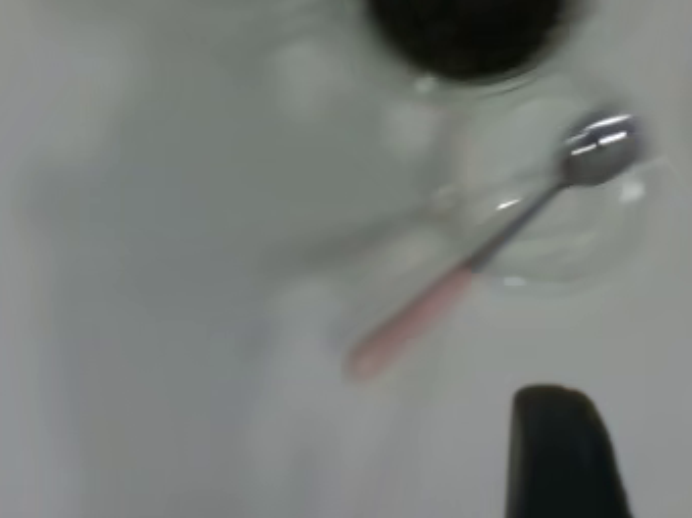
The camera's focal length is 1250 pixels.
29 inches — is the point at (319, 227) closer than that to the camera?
yes
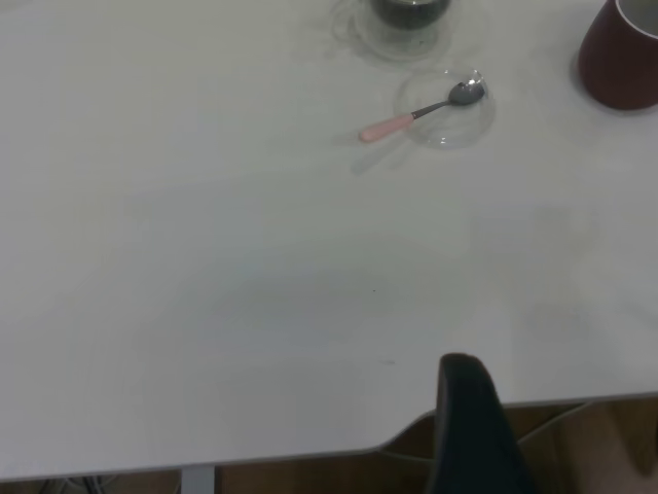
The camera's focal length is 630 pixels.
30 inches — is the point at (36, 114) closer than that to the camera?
yes
